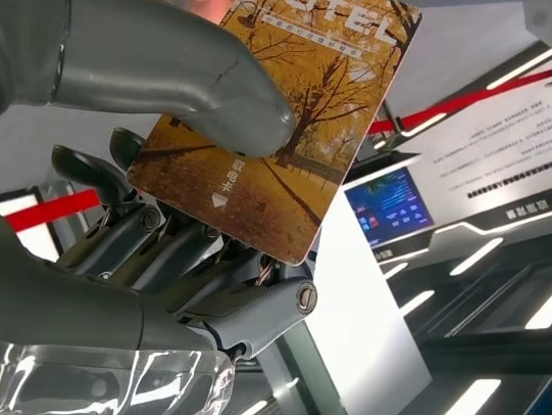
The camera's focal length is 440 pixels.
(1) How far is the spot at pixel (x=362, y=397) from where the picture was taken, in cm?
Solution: 323 cm
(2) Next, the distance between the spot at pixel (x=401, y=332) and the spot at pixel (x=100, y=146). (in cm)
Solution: 267 cm
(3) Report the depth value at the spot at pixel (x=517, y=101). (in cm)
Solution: 599 cm
